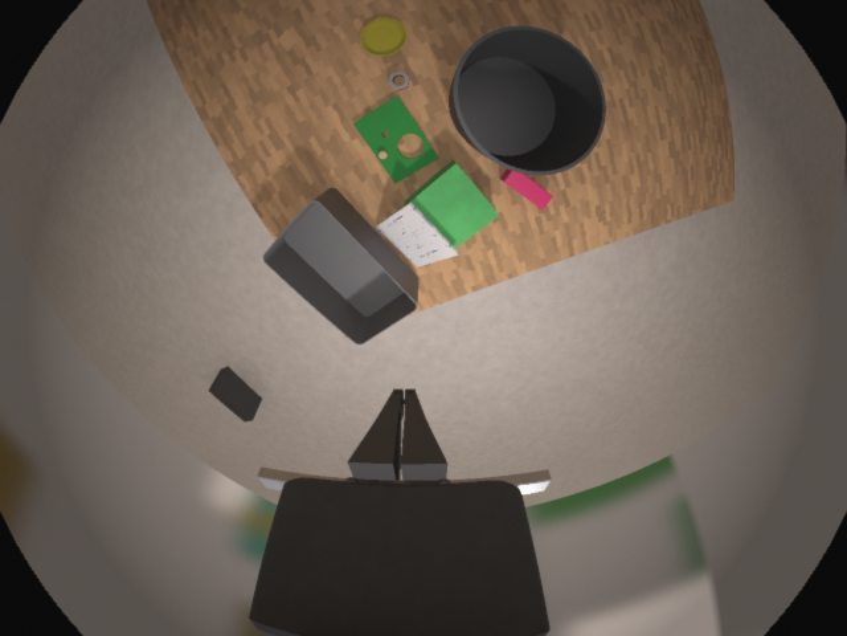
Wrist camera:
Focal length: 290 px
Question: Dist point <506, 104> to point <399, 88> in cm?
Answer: 14.8

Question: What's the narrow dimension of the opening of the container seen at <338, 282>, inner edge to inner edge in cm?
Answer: 13.1

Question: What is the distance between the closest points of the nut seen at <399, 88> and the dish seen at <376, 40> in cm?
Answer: 3.0

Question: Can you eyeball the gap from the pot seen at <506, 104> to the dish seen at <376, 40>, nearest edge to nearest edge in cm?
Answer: 8.3

